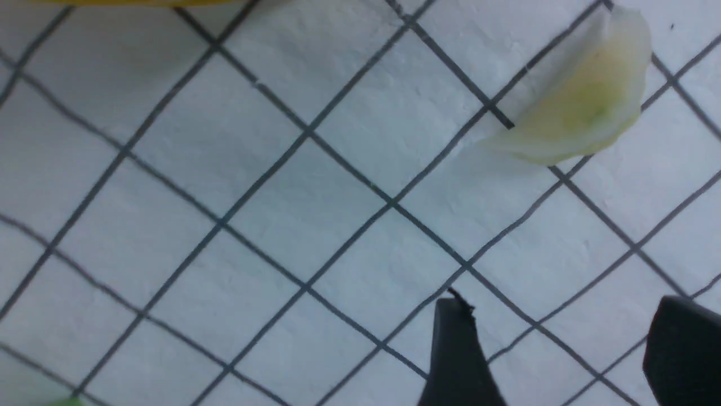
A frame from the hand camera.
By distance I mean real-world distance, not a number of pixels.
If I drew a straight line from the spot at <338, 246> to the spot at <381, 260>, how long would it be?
1.7 centimetres

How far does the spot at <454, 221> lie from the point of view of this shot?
18.8 centimetres

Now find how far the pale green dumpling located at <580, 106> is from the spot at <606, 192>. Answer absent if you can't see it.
3.4 centimetres

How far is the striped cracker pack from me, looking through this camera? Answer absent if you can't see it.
absent

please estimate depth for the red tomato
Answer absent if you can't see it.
absent

